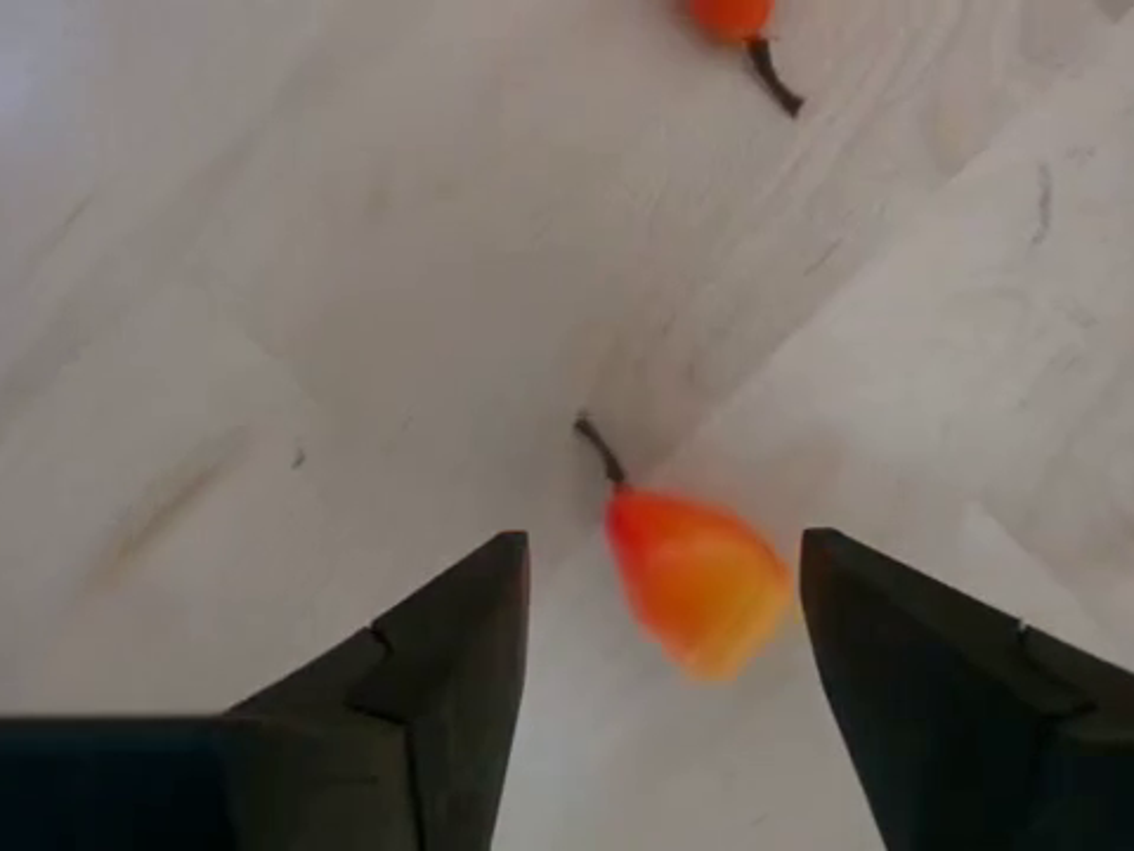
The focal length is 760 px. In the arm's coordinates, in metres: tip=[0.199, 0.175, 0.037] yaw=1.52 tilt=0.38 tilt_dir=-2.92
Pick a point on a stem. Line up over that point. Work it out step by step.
Stem: at (613, 464)
Where the gripper would land: (665, 534)
Offset right in the picture ≈ -0.011 m
Offset up in the picture ≈ 0.011 m
Picture right, in the arm's axes = (cos(yaw), sin(yaw)) = (cos(1.52), sin(1.52)) = (0.051, 0.999)
Picture up, in the arm's axes = (-sin(yaw), cos(yaw)) = (-0.999, 0.051)
Move = offset right × picture right + offset up × picture up = -0.011 × (0.051, 0.999) + 0.011 × (-0.999, 0.051) = (-0.012, -0.010) m
New position = tip + move = (0.199, 0.175) + (-0.012, -0.010) = (0.187, 0.165) m
Distance to move = √((-0.012)² + (-0.010)²) = 0.016 m
Lined up already (within 0.02 m)? 0.016 < 0.02, so yes
